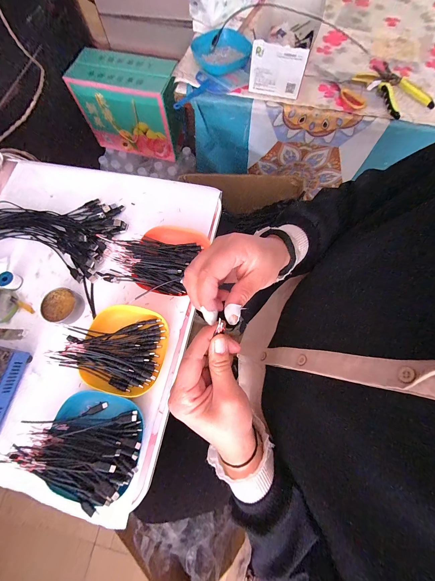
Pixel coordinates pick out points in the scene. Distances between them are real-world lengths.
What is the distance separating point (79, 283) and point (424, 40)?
1054 millimetres

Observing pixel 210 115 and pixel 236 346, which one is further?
pixel 210 115

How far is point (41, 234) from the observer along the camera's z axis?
47.7 centimetres

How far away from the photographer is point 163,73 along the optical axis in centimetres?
70.1

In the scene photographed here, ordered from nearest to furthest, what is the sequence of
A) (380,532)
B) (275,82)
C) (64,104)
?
(380,532) → (275,82) → (64,104)

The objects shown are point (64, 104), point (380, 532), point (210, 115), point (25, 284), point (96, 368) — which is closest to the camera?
point (380, 532)

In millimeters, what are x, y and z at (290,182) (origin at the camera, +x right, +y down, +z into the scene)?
(236, -351, 753)

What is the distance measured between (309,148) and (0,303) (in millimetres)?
805

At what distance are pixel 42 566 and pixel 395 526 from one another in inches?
44.48

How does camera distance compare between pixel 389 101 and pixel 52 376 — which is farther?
pixel 389 101

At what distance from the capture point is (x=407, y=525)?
0.19 m

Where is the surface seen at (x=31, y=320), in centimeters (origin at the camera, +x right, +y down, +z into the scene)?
(-34.5, 5.5, 42.9)

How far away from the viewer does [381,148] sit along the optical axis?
1.951 feet

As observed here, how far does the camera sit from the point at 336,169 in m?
0.68

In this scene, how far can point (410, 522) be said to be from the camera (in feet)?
0.64

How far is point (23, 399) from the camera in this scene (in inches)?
14.40

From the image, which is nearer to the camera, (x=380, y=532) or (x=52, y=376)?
(x=380, y=532)

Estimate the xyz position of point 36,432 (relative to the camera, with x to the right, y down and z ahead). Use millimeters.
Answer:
(-264, 207, 339)

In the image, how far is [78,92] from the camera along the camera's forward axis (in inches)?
28.68

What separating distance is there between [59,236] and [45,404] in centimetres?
31.0

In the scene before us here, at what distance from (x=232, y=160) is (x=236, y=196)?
5.62 inches

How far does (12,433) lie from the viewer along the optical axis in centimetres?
33.1

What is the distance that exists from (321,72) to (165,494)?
3.294 ft
